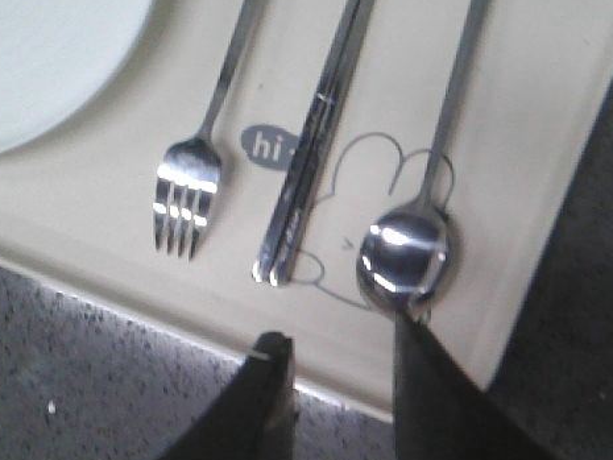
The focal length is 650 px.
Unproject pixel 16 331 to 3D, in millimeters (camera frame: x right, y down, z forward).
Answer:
(-121, 42, 282)

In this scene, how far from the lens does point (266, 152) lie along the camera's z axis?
26.9cm

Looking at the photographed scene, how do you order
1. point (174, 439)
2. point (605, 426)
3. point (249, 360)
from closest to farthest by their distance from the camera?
1. point (249, 360)
2. point (605, 426)
3. point (174, 439)

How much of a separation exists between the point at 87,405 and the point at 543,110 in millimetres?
221

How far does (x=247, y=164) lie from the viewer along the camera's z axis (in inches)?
10.64

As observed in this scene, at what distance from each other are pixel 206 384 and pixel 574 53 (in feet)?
0.66

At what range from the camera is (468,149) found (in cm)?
25.9

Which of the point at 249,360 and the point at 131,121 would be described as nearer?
the point at 249,360

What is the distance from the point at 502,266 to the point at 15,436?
211 millimetres

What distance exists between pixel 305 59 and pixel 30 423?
18.9 centimetres

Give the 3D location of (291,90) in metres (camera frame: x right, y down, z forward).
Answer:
(-0.006, -0.058, 0.268)

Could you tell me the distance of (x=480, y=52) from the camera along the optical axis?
0.26 meters

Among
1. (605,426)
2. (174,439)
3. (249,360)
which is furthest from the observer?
(174,439)

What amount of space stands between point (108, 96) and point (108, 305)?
0.09 m

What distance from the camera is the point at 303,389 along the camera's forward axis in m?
0.26

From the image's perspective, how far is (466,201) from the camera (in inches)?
10.15

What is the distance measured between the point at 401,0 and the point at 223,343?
158 mm

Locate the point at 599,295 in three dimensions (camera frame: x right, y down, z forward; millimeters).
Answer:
(114, 26, 252)

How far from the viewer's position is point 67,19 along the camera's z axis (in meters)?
0.28

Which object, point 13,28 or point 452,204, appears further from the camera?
point 13,28

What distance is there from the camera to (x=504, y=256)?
0.835ft

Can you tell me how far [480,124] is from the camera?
0.847ft

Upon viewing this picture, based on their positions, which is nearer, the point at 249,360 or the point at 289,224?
the point at 249,360
